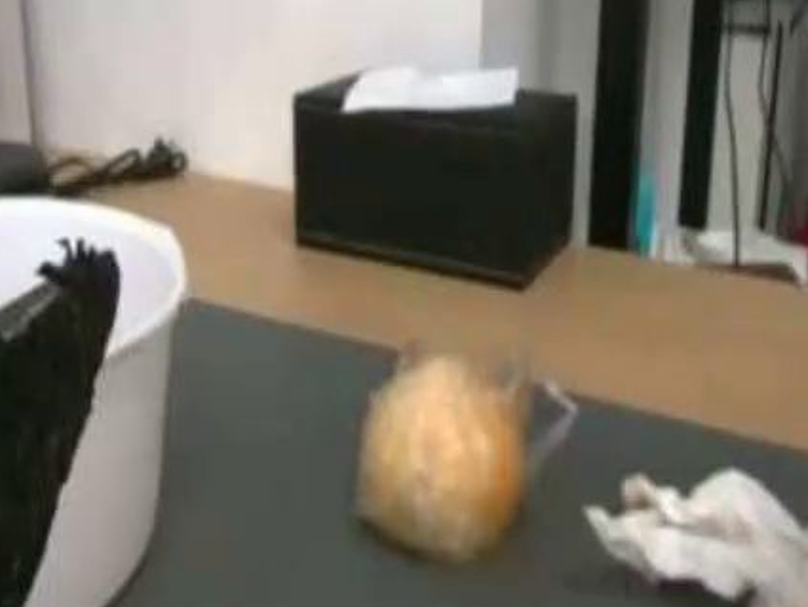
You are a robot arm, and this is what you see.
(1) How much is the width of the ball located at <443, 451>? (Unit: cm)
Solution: That'd be about 7.5 centimeters.
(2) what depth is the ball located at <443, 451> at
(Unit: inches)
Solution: 15.6 inches, roughly.
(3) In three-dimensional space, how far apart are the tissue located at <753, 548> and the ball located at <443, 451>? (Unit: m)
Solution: Somewhere around 0.133 meters.
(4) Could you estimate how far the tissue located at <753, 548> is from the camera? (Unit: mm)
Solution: I'd say 383 millimeters.
